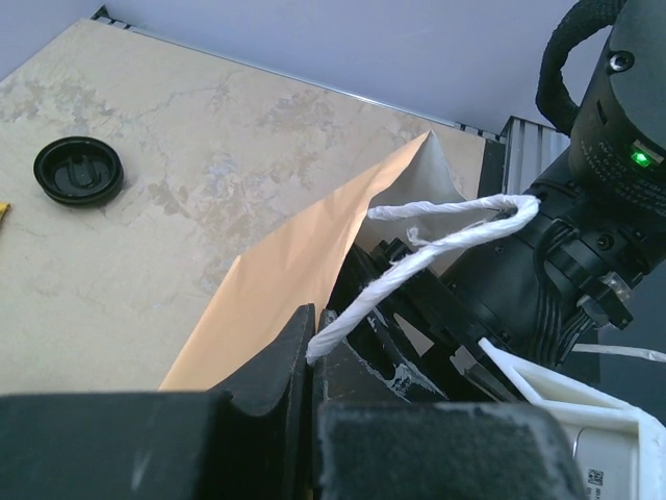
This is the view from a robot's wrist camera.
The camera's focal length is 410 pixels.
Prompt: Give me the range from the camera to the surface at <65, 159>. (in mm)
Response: 489 mm or so.

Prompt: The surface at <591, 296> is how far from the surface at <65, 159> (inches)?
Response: The distance is about 22 in.

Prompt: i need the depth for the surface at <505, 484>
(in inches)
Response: Maybe 1 in.

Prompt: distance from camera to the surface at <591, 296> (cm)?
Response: Estimated at 15 cm.

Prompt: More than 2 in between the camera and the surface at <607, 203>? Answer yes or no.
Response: yes

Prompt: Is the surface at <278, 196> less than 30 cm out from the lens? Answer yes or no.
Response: no

